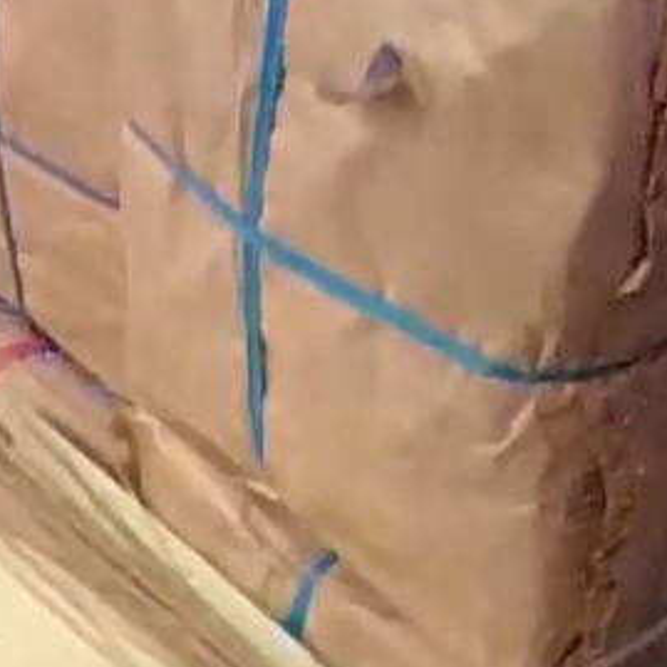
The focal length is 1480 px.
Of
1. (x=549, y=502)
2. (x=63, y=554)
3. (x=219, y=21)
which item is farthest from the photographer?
(x=63, y=554)

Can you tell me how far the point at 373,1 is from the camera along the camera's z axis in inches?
27.66

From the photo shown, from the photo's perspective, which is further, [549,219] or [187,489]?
[187,489]

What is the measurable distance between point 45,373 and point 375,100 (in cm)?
61.1

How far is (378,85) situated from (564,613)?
0.930ft

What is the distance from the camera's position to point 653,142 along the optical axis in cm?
59.3

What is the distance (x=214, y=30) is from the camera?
901mm

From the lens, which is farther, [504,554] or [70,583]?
[70,583]

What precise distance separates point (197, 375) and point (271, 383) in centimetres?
10.0

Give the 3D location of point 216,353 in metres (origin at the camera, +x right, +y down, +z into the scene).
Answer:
(-0.067, 0.012, 0.863)

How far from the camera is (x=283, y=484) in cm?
84.6

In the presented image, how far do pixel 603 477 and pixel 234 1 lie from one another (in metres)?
0.358

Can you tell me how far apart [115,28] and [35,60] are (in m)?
0.171

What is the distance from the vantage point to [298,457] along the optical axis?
0.825 m

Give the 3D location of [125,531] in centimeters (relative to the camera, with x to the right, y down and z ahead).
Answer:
(-13.8, 13.2, 98.5)

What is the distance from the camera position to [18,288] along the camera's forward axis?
46.79 inches

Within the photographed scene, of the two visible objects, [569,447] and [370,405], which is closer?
[569,447]

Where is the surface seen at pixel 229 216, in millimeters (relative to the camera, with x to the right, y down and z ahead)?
(-54, -61, 793)

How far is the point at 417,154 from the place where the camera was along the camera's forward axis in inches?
25.69

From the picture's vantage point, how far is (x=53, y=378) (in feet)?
3.880

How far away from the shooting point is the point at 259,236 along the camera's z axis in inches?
30.37

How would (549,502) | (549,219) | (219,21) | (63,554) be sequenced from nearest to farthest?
(549,219) → (549,502) → (219,21) → (63,554)

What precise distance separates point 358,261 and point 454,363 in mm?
77
